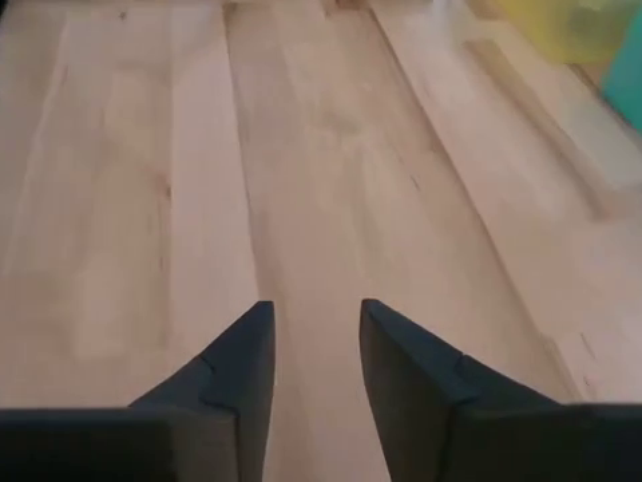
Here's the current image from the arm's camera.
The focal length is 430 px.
Q1. Let me check the distance from the spot at (169, 272) to the spot at (260, 291). Report lengths in mm. Reply in plain English.
A1. 50 millimeters

Q2. Check whether the spot at (524, 241) lies at a greater depth than the spot at (78, 309). Write 1 for yes and 0 for no.
A2. 1

Q3. The spot at (281, 271) is how far from the camera? Report lengths in mm. Reply in plain English.
A3. Somewhere near 234 millimeters.

Q4. depth from camera for the spot at (169, 272)
Report lengths in mm. Reply in plain English.
A4. 227 millimeters from the camera.

Q5. What is the distance between the camera and the spot at (324, 149)? Report lengths in mm. Reply in plain English.
A5. About 293 millimeters.

